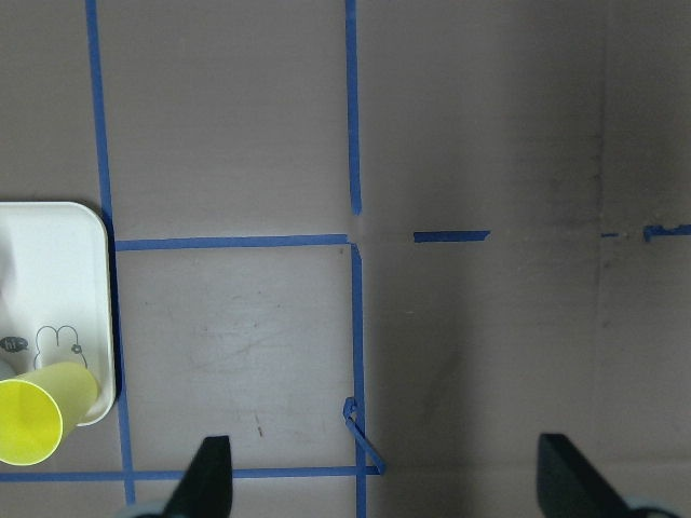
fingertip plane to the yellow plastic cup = 10.6 inches
